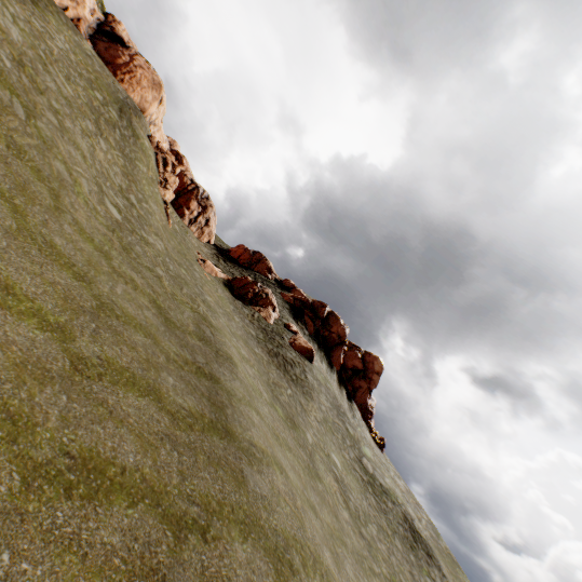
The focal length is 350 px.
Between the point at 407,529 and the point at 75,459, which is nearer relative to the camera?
the point at 75,459

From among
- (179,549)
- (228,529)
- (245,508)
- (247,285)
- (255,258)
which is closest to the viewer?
(179,549)

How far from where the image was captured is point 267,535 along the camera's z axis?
9.13 meters

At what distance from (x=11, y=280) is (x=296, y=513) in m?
10.5

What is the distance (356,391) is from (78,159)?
43203 mm

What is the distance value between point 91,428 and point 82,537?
214 centimetres

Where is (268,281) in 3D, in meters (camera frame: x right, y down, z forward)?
(-3.17, -1.43, 46.48)

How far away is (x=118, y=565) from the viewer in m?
5.62

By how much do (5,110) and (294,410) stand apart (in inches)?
827

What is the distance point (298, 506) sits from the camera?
39.1 ft

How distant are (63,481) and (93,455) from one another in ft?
2.86

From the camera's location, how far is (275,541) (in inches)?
365

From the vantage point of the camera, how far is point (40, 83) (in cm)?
1638

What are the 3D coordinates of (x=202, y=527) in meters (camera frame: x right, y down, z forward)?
(-1.89, 4.96, 7.55)

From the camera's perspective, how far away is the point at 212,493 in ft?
28.1

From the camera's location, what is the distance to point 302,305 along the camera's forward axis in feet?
142

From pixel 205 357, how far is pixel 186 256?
1532 centimetres

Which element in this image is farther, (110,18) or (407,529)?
(110,18)

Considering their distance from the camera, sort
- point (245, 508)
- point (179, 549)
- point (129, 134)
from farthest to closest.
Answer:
point (129, 134) → point (245, 508) → point (179, 549)

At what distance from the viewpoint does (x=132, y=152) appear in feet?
86.6

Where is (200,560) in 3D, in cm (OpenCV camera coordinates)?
(-176, 515, 692)

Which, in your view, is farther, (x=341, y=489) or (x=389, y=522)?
(x=389, y=522)

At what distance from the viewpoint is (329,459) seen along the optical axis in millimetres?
22676
